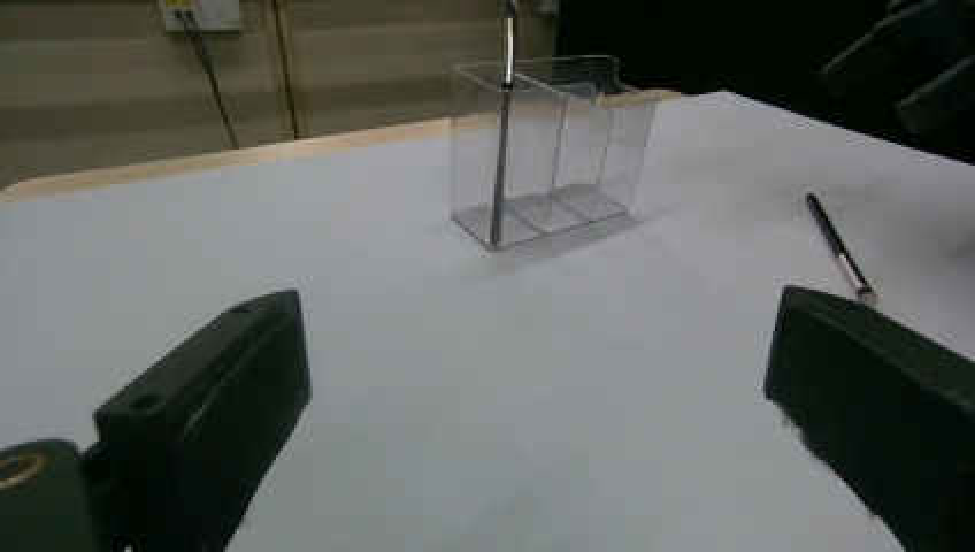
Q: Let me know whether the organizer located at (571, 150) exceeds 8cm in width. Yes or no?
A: Yes
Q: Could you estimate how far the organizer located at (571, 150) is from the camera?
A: About 0.306m from the camera.
